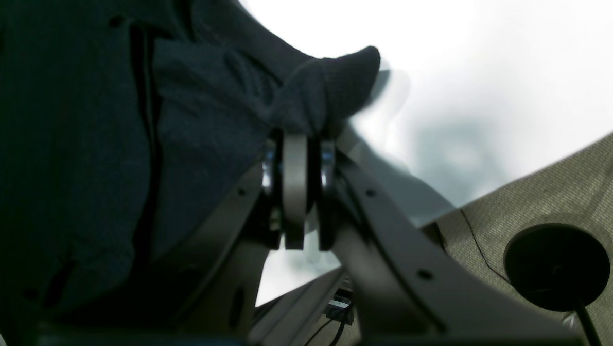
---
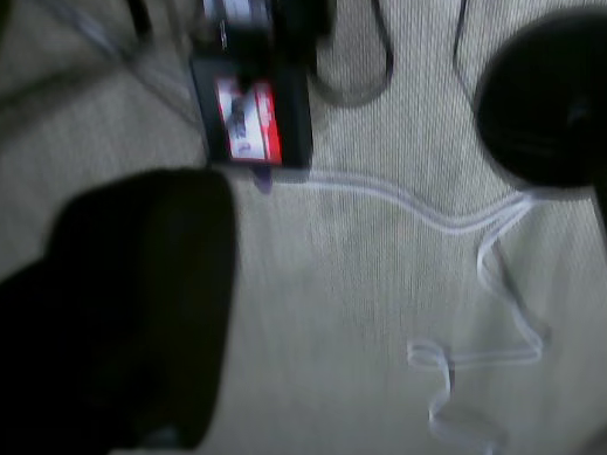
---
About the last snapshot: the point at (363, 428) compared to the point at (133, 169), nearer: The point at (133, 169).
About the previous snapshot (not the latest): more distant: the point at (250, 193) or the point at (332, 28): The point at (332, 28).
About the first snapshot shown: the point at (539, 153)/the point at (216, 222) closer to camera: The point at (216, 222).
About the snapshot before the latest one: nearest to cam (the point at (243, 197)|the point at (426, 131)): The point at (243, 197).
